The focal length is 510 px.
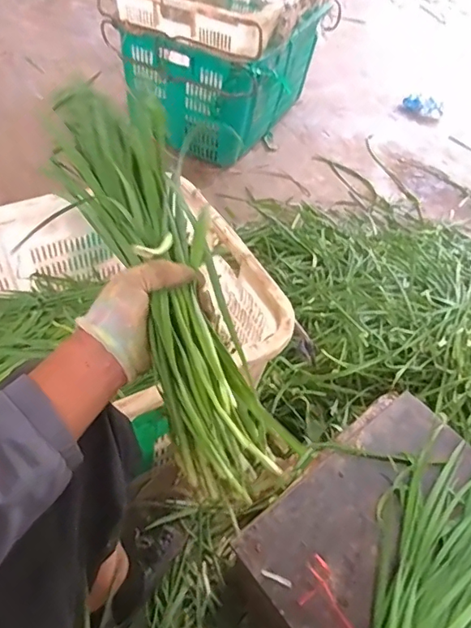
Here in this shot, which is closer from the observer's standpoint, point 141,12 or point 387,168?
point 141,12

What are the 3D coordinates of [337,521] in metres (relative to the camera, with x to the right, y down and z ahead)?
(0.135, 0.275, 0.688)

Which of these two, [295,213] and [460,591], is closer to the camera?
[460,591]

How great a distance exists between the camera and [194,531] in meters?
0.912

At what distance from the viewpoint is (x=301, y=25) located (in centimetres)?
155.1

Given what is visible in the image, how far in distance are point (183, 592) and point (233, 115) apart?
1.236 metres

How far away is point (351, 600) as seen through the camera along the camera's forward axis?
2.083ft

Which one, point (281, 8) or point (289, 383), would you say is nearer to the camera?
point (289, 383)

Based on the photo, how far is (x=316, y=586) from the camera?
634 mm

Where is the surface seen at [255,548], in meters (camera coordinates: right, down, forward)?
(0.025, 0.296, 0.654)

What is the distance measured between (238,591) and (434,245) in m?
1.026

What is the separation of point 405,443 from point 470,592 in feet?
0.625

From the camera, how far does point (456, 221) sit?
5.159 feet

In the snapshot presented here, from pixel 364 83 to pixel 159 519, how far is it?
2073 mm

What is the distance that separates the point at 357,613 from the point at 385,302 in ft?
2.216

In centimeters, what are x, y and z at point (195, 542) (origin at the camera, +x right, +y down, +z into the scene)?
(-7.0, 40.1, 90.1)

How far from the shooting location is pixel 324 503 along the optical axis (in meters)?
0.701

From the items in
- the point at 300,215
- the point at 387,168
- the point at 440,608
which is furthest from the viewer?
the point at 387,168

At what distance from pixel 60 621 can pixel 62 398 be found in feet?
0.690

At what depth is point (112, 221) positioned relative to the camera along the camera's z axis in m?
0.488

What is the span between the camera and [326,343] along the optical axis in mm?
1091

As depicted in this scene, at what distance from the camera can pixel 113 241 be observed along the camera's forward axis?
1.636ft

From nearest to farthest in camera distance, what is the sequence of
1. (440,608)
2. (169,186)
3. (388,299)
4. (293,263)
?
(169,186) → (440,608) → (388,299) → (293,263)
